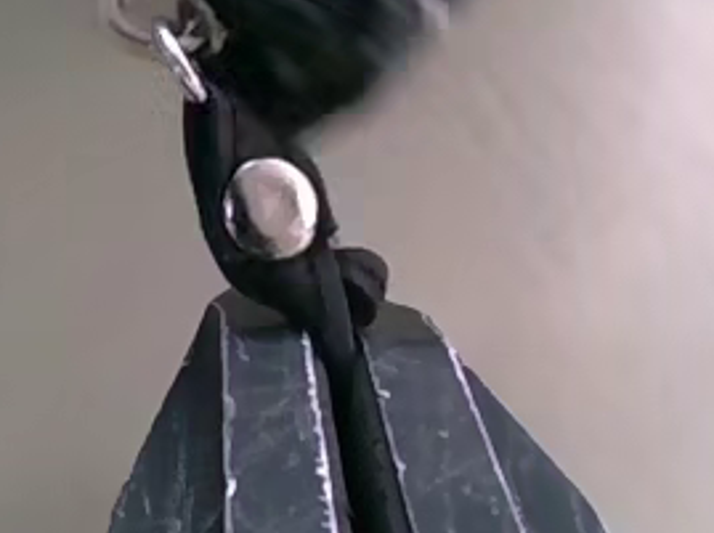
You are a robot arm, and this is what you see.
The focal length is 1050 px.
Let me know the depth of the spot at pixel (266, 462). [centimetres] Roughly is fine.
About 7 centimetres.
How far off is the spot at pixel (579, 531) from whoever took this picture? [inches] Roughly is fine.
It's about 3 inches away.
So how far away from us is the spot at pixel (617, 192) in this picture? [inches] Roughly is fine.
Estimated at 5 inches.
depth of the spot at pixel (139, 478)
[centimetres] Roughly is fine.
Around 7 centimetres.
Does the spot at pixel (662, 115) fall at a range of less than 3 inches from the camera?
No.
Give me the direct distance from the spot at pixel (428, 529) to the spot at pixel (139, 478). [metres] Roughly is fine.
Approximately 0.02 metres.
